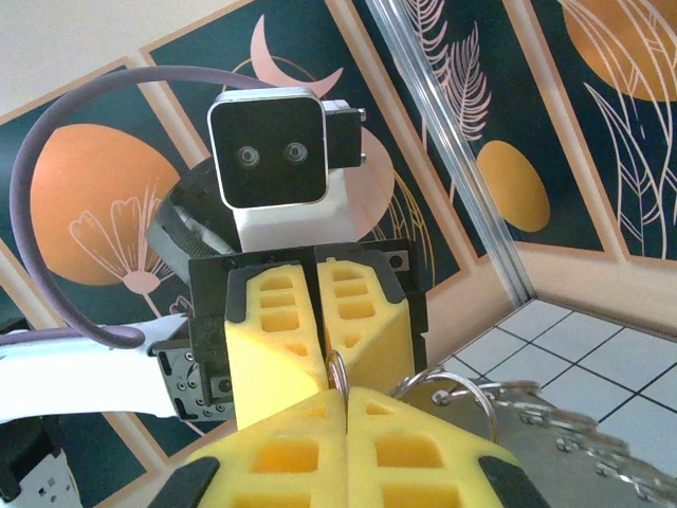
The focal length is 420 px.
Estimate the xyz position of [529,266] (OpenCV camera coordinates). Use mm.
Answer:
(376, 15, 818)

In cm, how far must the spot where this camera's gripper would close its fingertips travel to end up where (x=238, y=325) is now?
4.3

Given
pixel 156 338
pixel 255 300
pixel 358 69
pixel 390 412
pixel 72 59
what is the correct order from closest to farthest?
pixel 390 412
pixel 255 300
pixel 156 338
pixel 72 59
pixel 358 69

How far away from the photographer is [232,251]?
0.23 meters

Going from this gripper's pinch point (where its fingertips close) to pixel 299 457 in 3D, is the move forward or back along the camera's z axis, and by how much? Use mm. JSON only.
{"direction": "back", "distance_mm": 21}

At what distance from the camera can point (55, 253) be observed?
0.68m

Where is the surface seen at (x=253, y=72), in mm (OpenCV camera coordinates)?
(-145, -319, 713)

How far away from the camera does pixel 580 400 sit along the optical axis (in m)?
0.54

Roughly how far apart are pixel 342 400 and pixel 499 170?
2.417 feet

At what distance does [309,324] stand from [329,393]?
0.112 ft

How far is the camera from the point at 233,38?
27.48 inches

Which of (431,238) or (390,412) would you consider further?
(431,238)

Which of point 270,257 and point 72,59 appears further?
point 72,59

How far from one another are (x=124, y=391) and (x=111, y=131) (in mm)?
532

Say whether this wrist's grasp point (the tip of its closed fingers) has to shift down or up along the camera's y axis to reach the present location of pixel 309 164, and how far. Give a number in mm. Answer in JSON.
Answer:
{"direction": "up", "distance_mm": 72}

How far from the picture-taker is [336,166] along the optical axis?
0.573 ft

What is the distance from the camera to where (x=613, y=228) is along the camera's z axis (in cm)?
57.2

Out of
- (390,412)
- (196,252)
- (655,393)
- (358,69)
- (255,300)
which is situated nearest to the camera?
(390,412)

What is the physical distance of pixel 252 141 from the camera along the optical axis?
0.16 meters

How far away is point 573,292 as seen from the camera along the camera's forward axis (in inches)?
28.91

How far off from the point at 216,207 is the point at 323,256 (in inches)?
4.04

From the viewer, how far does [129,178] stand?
0.69 m

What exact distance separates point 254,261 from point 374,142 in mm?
650

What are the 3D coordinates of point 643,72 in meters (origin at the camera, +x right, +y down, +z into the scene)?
(0.314, -0.191, 0.426)

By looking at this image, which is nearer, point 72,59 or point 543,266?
point 72,59

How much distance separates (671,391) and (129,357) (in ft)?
1.90

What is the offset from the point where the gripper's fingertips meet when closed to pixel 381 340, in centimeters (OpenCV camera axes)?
(0.9, -1.2, 1.9)
